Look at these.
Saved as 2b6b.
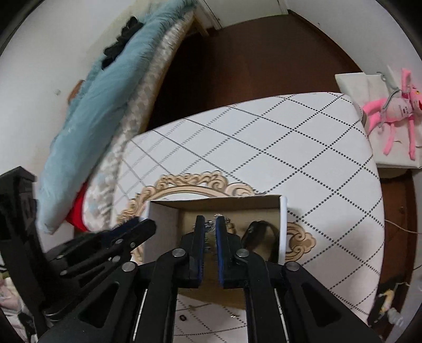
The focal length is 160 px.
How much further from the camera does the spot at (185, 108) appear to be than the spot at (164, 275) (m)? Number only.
0.970

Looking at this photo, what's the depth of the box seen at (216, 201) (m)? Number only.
0.188

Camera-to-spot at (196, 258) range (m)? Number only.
0.078

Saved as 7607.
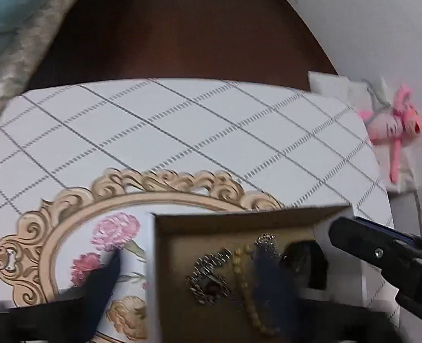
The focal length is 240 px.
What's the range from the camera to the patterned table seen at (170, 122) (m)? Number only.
0.266

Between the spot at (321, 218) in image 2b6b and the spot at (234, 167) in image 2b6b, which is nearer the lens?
spot at (321, 218) in image 2b6b

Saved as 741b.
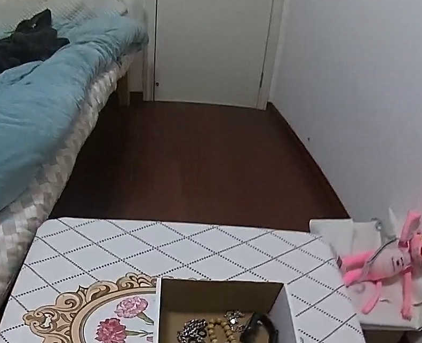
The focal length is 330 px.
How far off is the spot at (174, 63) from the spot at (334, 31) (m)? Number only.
1.161

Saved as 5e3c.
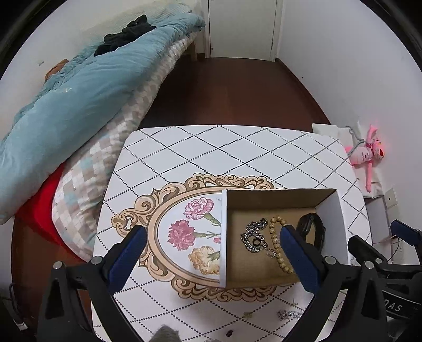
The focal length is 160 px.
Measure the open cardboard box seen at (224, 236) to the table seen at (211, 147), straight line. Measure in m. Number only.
0.197

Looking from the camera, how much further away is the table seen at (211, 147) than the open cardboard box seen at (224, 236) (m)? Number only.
0.151

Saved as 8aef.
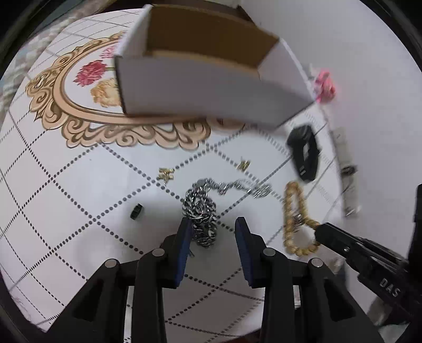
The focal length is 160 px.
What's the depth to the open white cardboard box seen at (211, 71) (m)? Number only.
0.093

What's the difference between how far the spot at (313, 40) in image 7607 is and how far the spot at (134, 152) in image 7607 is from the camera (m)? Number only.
0.847

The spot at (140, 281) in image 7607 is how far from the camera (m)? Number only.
0.195

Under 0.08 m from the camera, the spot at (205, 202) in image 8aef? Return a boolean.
false

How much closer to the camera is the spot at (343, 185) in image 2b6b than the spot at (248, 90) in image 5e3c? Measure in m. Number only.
1.025

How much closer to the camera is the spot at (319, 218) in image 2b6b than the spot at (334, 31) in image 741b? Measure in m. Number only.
1.317

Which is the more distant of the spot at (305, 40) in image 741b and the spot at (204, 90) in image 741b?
spot at (204, 90) in image 741b

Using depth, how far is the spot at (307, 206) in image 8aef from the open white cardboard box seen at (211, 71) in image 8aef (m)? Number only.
0.189

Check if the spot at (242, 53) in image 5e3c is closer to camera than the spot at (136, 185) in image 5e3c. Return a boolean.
false

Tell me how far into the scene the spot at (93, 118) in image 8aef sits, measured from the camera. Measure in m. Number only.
0.116

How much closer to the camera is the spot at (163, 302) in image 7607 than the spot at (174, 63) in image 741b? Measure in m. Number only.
2.068

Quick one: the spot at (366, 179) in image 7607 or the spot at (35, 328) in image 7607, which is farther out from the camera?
spot at (366, 179) in image 7607

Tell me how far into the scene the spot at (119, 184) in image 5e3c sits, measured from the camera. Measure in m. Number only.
0.282

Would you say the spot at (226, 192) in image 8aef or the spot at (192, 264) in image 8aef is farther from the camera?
spot at (226, 192) in image 8aef

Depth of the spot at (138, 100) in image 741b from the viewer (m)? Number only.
2.377

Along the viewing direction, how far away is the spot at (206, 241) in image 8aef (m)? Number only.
0.133

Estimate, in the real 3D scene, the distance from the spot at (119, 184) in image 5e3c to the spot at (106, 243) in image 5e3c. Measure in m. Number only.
0.120

